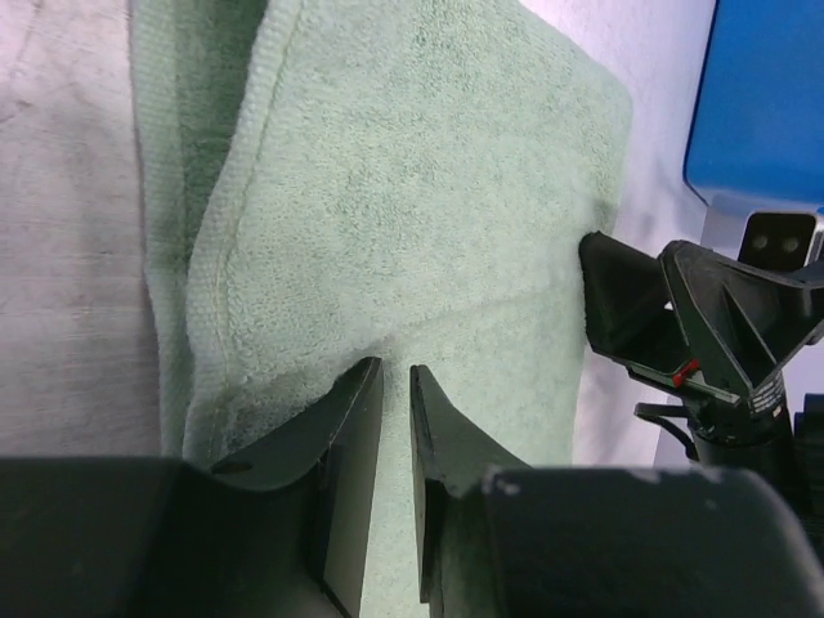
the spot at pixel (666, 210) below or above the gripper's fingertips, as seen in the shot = above
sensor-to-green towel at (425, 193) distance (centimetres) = 15.6
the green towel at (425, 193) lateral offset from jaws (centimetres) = 0.9 to the right
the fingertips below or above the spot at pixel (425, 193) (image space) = below
